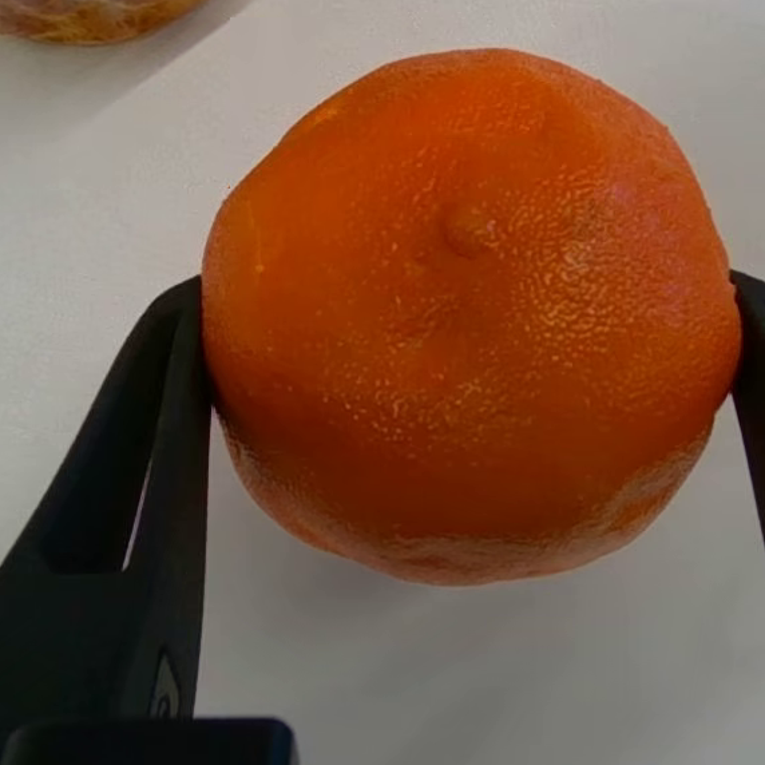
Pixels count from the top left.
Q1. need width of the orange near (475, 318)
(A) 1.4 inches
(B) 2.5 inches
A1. B

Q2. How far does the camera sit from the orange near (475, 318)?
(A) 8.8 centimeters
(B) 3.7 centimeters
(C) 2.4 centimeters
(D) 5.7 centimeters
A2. A

